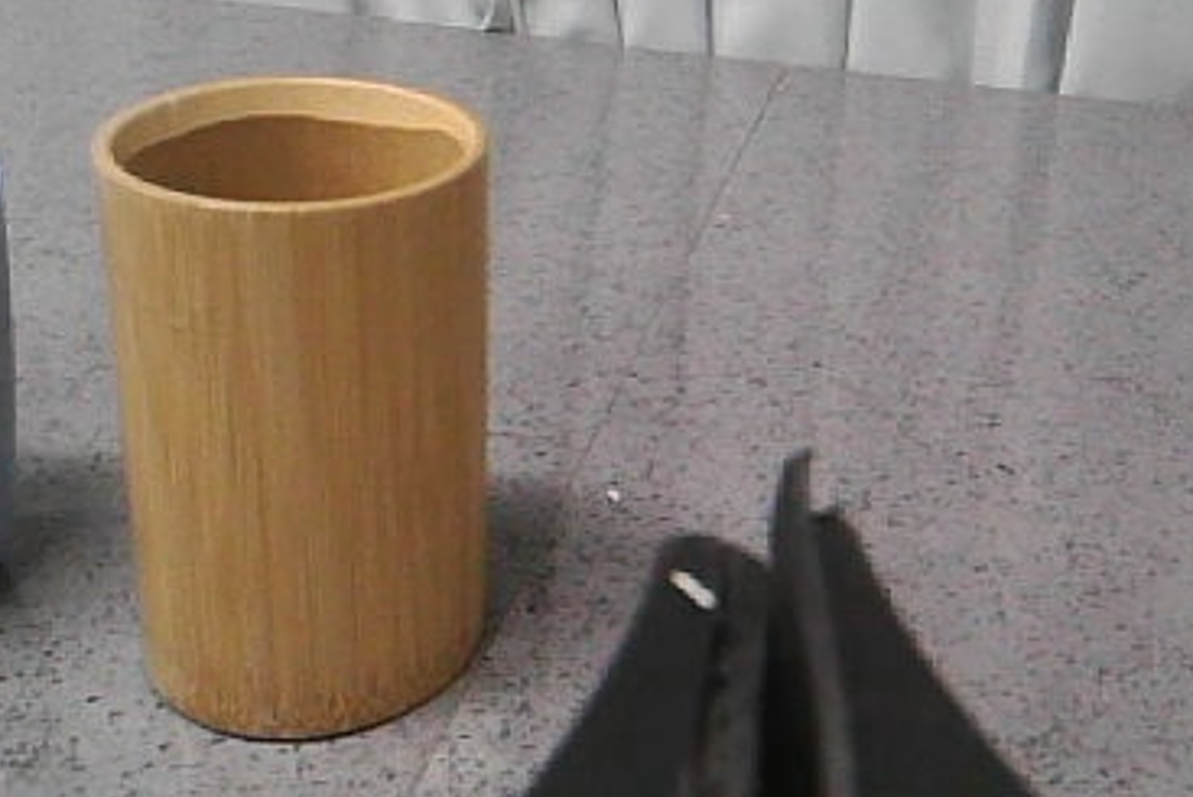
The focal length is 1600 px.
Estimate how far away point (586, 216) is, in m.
0.636
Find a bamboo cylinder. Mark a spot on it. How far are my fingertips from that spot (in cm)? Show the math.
Where the fingertips would meet: pixel (771, 652), depth ~ 11.7 cm
Bamboo cylinder: pixel (297, 219), depth ~ 31.3 cm
Forward = object depth - fingertip depth = 31.3 - 11.7 = 19.6 cm
Right of the fingertips ~ -8.8 cm
Down from the fingertips ~ -3.1 cm
Straight-line distance = sqrt(forward**2 + right**2 + down**2) = sqrt(19.6**2 + (-8.8)**2 + (-3.1)**2) = 21.7 cm
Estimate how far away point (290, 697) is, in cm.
35.6
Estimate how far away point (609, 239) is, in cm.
61.5
